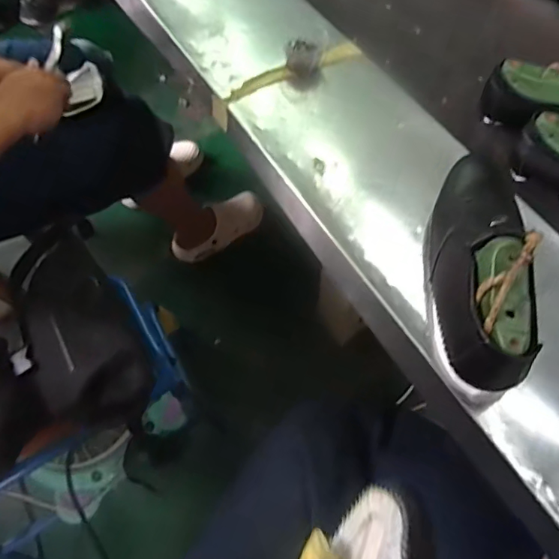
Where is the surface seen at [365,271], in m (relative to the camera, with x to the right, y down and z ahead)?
(0.095, -0.011, 0.515)

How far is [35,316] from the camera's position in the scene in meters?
0.693

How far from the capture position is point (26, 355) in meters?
0.689

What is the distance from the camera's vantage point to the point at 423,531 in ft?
1.093

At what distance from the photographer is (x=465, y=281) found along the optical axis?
0.440m

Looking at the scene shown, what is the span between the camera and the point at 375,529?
342mm

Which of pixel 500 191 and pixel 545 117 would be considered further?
pixel 545 117

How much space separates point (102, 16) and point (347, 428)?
1815mm

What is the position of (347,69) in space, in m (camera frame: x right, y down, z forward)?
(0.104, -0.316, 0.685)

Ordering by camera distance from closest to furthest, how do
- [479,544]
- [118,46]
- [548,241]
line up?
[479,544], [548,241], [118,46]

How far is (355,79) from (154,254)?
32.91 inches

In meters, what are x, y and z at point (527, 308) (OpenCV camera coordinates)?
(0.212, 0.022, 0.400)

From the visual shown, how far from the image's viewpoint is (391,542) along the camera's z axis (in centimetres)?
32.9

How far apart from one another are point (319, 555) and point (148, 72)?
6.256 feet

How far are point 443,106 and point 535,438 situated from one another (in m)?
0.482

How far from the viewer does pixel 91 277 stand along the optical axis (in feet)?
2.330

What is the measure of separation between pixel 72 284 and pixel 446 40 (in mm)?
701

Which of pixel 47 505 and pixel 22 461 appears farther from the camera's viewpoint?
pixel 47 505

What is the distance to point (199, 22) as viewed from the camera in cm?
71.6

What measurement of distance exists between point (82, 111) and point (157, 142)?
0.168m

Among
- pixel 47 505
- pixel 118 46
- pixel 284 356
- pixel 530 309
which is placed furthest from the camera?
pixel 118 46

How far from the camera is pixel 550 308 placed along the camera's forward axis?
486 mm

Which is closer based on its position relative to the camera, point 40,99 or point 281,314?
point 40,99
